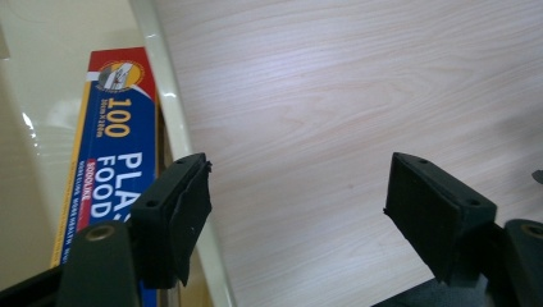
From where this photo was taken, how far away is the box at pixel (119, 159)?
Roughly 16.9 centimeters from the viewpoint.
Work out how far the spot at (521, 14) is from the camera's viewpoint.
Roughly 36.2 centimeters.
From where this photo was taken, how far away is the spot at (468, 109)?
About 35.3 centimeters from the camera.
